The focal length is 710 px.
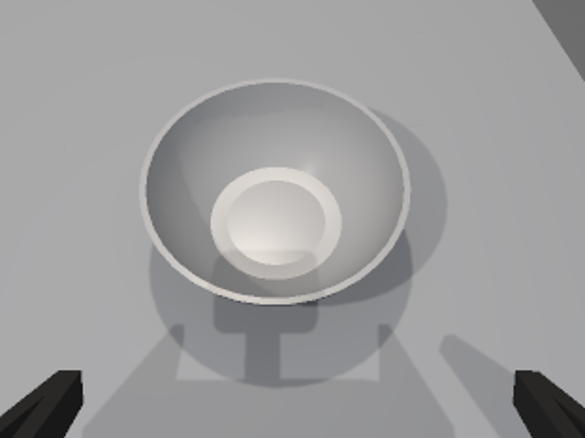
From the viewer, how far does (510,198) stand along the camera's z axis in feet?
1.214

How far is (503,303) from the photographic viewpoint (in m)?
0.339

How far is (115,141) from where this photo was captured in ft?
1.265

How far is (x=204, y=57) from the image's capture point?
0.418 m

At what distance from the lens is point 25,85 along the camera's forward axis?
1.329ft
